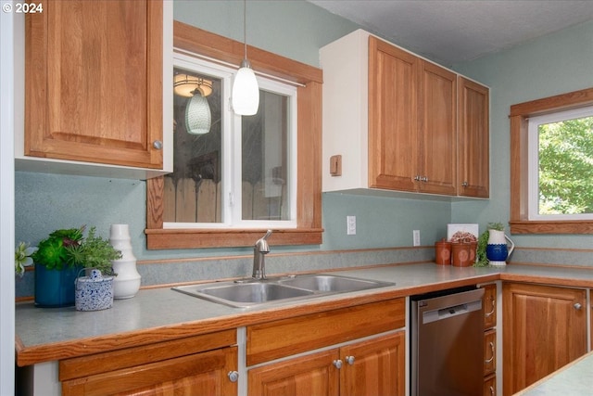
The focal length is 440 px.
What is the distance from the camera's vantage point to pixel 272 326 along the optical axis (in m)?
1.52

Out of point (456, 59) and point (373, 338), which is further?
point (456, 59)

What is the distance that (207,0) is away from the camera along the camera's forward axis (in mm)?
2174

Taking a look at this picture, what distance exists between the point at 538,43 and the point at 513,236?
1352 mm

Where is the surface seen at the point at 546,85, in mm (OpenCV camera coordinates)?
(1711, -768, 3033)

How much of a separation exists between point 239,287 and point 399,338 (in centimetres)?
76

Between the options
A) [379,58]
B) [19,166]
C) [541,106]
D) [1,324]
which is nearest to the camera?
[1,324]

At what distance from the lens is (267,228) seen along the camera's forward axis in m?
2.38

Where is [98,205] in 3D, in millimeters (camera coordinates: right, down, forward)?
(-805, 30, 1802)

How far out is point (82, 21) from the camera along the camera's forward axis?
1.46m

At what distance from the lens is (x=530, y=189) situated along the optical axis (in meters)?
3.18

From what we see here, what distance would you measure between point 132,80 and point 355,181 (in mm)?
1272

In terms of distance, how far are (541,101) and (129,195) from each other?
2731 mm

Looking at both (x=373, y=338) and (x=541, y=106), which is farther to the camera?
(x=541, y=106)

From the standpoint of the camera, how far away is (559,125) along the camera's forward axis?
10.1 ft

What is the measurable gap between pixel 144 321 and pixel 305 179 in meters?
1.44

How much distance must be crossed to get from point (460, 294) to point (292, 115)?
4.43 feet

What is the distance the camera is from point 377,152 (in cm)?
241

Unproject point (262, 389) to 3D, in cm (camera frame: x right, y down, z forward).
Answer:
(-11, 65, 150)

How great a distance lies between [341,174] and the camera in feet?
8.16

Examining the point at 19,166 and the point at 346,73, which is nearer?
the point at 19,166

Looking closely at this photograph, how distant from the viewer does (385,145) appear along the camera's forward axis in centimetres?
246

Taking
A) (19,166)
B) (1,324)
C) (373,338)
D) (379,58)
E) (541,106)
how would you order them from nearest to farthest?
1. (1,324)
2. (19,166)
3. (373,338)
4. (379,58)
5. (541,106)
